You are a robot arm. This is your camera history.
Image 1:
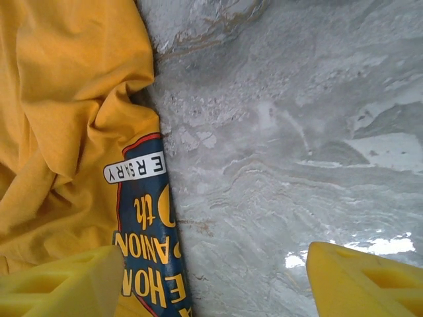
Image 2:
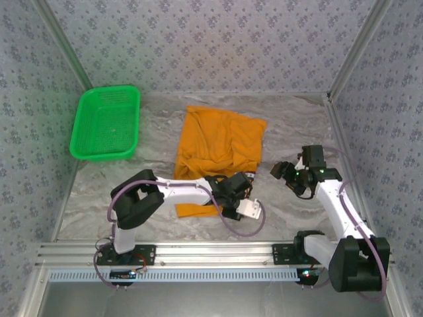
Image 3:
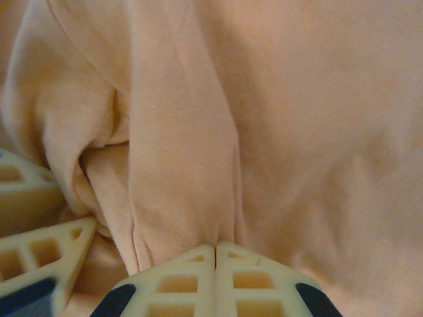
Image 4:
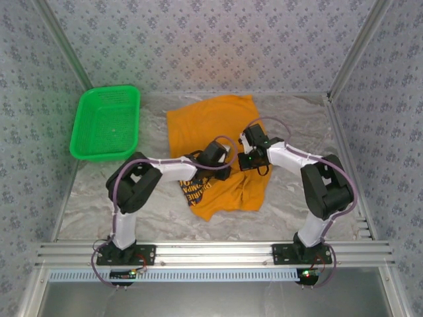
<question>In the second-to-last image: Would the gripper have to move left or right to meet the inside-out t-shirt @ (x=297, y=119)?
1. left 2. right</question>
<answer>2.</answer>
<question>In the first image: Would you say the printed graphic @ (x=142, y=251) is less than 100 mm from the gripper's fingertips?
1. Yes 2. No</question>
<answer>2.</answer>
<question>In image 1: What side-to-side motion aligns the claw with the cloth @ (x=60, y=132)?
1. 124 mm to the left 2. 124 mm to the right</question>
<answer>1.</answer>
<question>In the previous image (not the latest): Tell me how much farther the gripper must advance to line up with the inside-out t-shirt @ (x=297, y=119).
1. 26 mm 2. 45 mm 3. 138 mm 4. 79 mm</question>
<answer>1.</answer>
